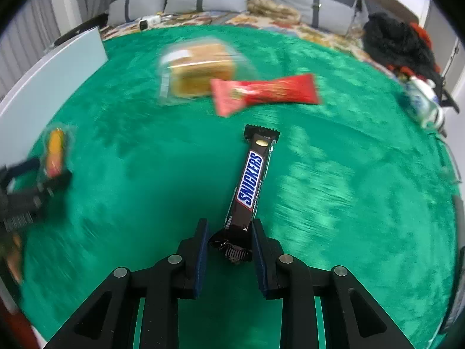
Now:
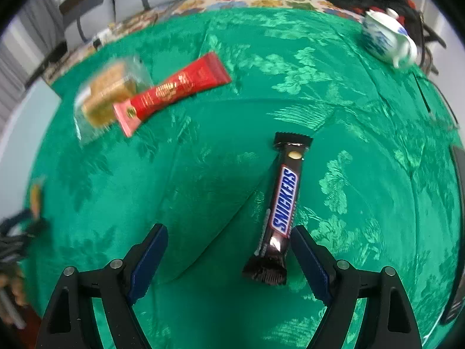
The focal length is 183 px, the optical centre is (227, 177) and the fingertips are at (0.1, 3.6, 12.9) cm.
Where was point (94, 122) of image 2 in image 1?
[179, 88]
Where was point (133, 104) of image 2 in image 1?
[239, 87]
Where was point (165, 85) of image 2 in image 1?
[274, 83]
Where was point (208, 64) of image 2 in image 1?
[310, 82]
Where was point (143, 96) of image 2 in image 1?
[251, 84]
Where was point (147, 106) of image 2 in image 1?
[253, 95]
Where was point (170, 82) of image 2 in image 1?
[279, 83]
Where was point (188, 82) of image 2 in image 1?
[296, 90]
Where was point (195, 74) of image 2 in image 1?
[300, 86]
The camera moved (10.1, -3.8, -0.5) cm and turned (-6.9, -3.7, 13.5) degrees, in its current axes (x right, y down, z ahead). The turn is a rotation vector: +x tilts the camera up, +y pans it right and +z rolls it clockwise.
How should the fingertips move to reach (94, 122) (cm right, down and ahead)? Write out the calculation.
Same point in image 1: (179, 88)
Lens distortion: too large to triangulate
Depth by eye ≈ 17.2 cm
Right of the camera ≈ -16.3 cm
Down from the camera ≈ -6.7 cm
Offset = (right, down, depth) − fingertips = (-16.3, -6.7, 17.2) − (0.1, 3.6, 12.9) = (-16.4, -10.3, 4.3) cm
Between the fingers? no
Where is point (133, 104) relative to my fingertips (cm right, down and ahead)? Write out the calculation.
Same point in image 1: (239, 87)
Lens distortion: too large to triangulate
Depth by eye ≈ 16.8 cm
Right of the camera ≈ -10.3 cm
Down from the camera ≈ -7.9 cm
Offset = (right, down, depth) − fingertips = (-10.3, -7.9, 16.8) − (0.1, 3.6, 12.9) = (-10.4, -11.5, 3.9) cm
Between the fingers? no
